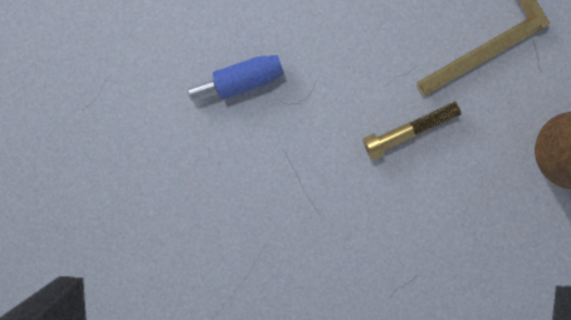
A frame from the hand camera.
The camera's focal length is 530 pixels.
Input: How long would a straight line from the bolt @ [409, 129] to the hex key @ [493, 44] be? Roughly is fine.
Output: 45 mm.
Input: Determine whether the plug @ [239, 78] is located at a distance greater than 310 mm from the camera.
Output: No.
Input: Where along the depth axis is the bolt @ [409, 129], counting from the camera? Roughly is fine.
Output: 188 mm.
